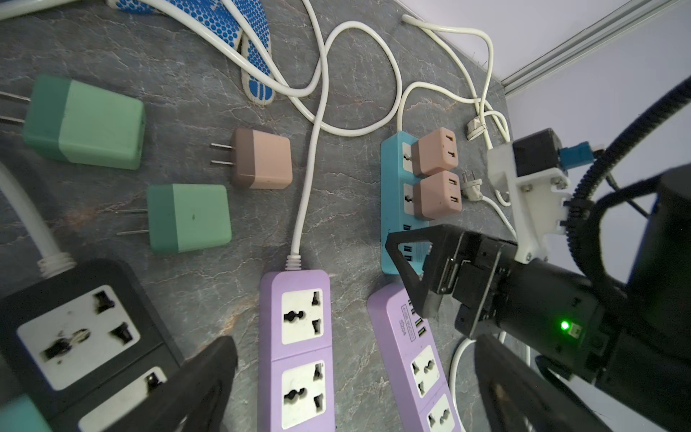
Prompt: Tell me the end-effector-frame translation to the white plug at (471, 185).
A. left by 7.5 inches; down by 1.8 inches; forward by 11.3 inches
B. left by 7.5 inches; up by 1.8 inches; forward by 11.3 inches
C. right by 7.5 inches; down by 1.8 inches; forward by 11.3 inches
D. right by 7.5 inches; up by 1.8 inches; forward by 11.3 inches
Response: C

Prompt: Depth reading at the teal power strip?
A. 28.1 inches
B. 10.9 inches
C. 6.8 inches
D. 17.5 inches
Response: B

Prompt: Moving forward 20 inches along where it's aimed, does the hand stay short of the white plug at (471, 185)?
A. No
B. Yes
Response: A

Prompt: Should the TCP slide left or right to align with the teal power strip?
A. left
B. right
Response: B

